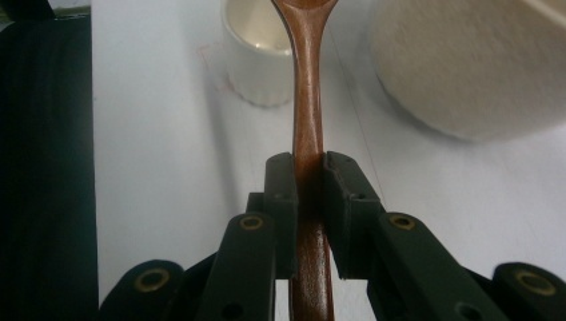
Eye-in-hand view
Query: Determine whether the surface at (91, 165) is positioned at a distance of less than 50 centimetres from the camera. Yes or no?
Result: Yes.
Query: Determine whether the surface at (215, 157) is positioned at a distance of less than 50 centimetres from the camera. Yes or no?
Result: Yes.
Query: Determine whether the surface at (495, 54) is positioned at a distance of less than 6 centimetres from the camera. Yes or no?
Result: No.
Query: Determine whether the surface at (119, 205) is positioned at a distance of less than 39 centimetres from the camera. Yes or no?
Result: Yes.
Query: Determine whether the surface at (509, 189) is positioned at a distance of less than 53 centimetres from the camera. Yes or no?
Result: Yes.
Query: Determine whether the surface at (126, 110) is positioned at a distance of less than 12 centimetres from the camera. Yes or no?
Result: No.
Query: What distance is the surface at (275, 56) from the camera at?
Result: The surface at (275, 56) has a depth from the camera of 16.8 centimetres.
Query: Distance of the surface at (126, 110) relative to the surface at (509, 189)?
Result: The 3D distance between the surface at (509, 189) and the surface at (126, 110) comes to 30.6 centimetres.
